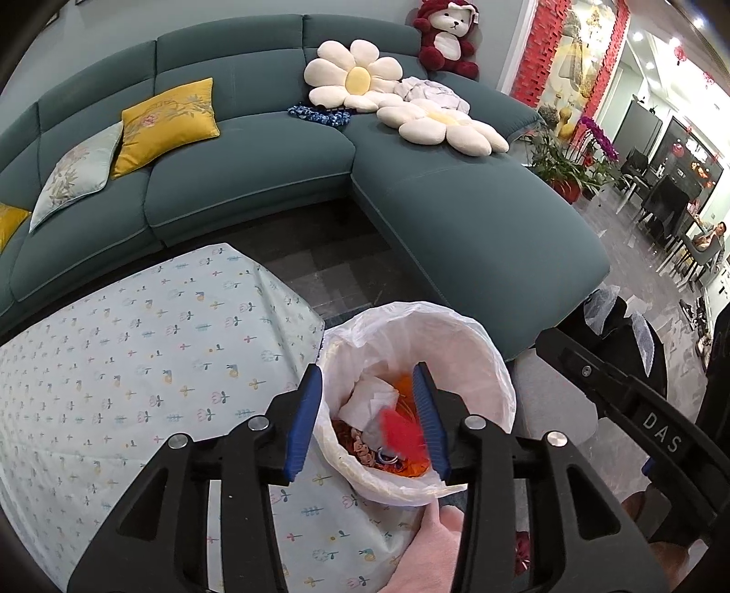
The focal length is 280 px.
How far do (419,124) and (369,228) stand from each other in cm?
50.0

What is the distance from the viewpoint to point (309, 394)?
100mm

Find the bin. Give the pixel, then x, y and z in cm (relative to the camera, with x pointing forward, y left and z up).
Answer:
[497,379], at (33.3, -17.5, -11.0)

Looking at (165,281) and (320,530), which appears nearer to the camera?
(320,530)

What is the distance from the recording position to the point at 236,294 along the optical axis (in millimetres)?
383

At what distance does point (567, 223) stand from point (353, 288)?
0.773 metres

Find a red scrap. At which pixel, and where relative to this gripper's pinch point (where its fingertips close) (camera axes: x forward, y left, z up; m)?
(402, 434), offset (0.267, -0.056, -0.179)

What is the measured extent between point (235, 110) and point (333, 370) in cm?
117.0

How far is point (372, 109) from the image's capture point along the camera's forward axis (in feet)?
3.337

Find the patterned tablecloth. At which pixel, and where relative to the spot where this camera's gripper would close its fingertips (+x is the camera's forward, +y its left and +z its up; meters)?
[137, 365], offset (0.158, 0.321, -0.063)

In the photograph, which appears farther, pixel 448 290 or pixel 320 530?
pixel 448 290

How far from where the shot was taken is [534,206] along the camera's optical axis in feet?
2.348

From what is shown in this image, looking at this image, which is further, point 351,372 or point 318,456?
point 351,372

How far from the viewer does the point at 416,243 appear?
667 millimetres

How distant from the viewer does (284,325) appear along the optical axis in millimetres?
506

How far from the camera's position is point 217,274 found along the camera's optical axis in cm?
39.9

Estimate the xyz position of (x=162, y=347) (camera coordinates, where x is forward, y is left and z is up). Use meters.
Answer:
(0.313, 0.284, -0.072)

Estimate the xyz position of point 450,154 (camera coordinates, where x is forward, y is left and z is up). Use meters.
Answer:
(0.791, -0.268, 0.454)

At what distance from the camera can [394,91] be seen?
111.6cm

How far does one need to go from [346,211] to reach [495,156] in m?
0.670
